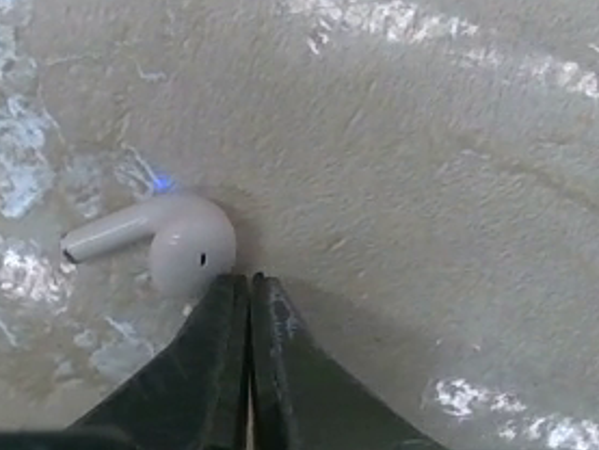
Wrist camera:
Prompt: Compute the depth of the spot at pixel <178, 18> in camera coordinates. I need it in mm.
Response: ~149 mm.

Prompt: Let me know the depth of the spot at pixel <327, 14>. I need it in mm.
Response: ~148 mm.

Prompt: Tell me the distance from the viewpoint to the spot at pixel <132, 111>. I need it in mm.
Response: ~151 mm.

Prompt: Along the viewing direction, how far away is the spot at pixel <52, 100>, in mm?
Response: ~152 mm.

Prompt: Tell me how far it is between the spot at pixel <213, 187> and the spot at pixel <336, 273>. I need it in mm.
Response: ~27 mm.

